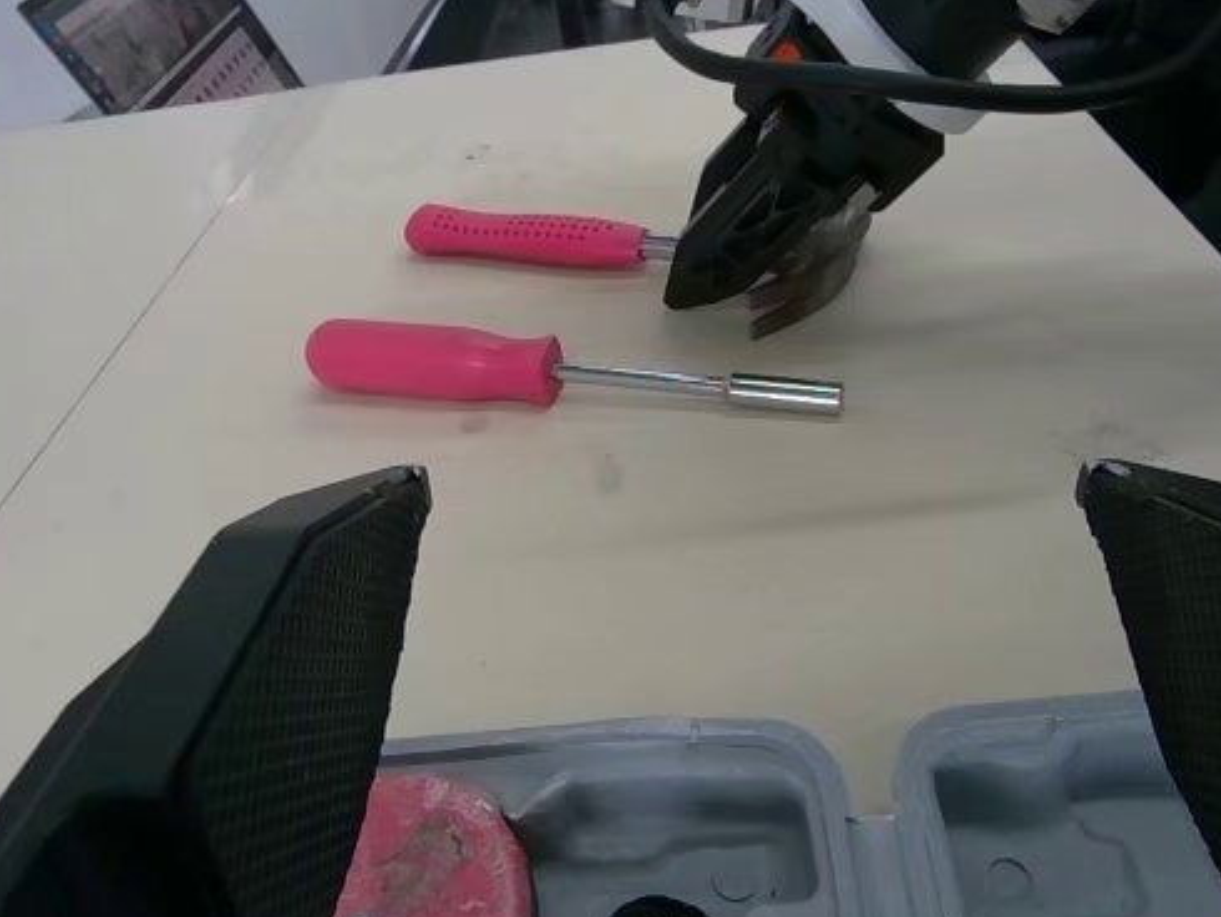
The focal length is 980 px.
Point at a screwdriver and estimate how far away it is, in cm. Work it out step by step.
Location: (355, 357)
Opposite edges: (307, 351), (843, 398)
Size in pixels = √((843 - 307)² + (398 - 351)²) = 538 px
Actual size ≈ 17.4 cm
Distance = focal length × actual size / size in pixels = 980 × 17.4 / 538 = 31.7 cm
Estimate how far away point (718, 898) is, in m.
0.17
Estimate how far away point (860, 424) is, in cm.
27.4
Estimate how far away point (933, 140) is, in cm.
27.5
